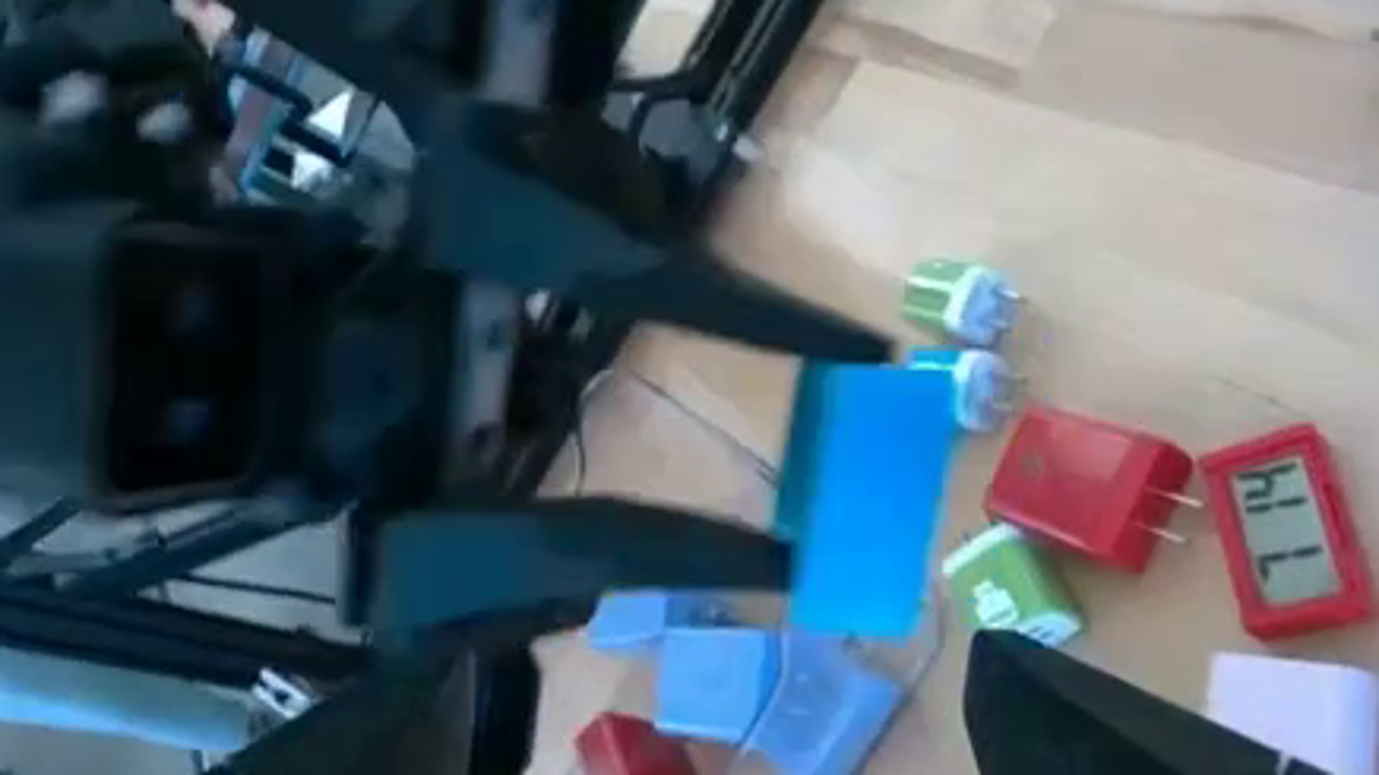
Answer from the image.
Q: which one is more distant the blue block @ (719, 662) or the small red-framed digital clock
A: the blue block
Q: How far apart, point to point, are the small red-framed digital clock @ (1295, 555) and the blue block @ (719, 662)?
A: around 8.1 inches
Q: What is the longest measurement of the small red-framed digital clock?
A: around 2.5 inches
